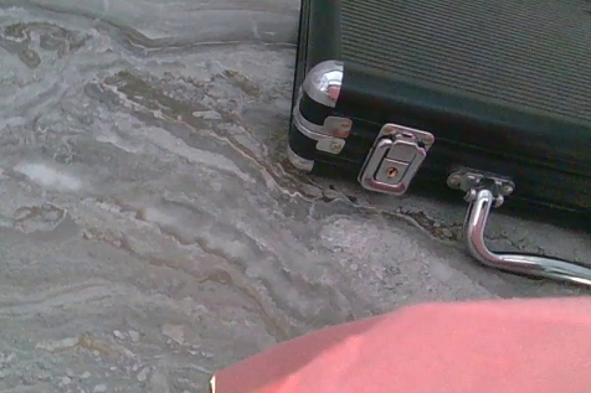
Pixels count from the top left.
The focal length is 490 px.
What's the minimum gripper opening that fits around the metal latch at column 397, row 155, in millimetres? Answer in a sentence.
For the metal latch at column 397, row 155, the width is 26 mm.
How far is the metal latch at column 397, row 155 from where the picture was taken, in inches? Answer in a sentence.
The range from the camera to the metal latch at column 397, row 155 is 9.4 in.
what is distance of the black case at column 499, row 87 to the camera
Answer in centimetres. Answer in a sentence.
The z-distance from the camera to the black case at column 499, row 87 is 24.8 cm.
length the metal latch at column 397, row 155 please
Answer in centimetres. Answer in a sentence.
The physical length of the metal latch at column 397, row 155 comes to roughly 3.7 cm.
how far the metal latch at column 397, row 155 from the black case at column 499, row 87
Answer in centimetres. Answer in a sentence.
The segment joining the metal latch at column 397, row 155 and the black case at column 499, row 87 has a length of 6.7 cm.
